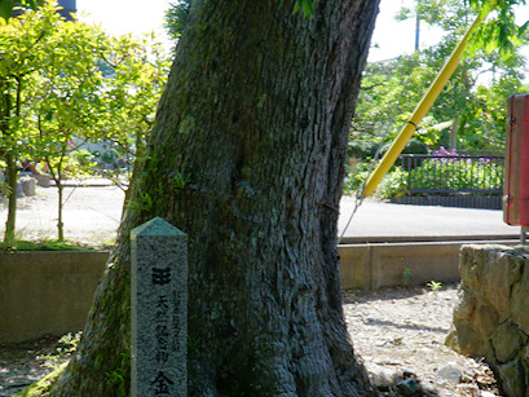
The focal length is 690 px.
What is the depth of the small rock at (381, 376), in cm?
537.1
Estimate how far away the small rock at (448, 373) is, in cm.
592.6
